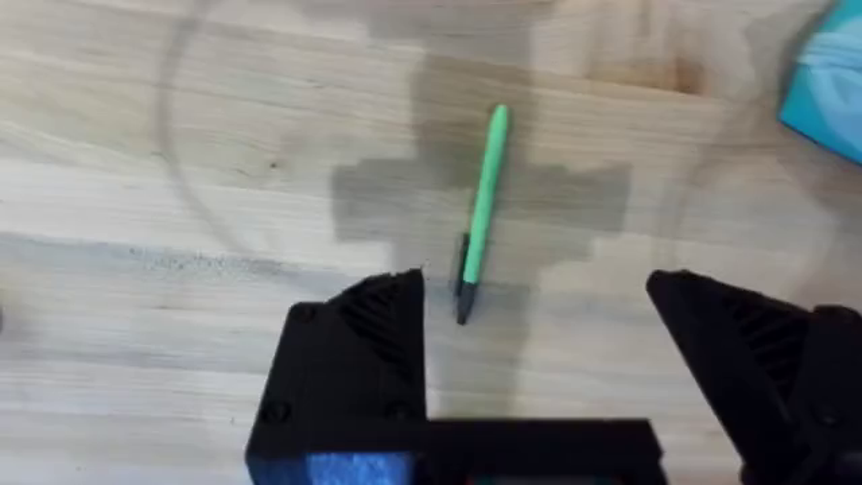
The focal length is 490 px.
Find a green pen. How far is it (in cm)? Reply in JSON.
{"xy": [499, 127], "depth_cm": 29.0}
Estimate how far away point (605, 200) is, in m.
0.318
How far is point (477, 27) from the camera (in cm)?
27.6
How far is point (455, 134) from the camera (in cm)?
29.6
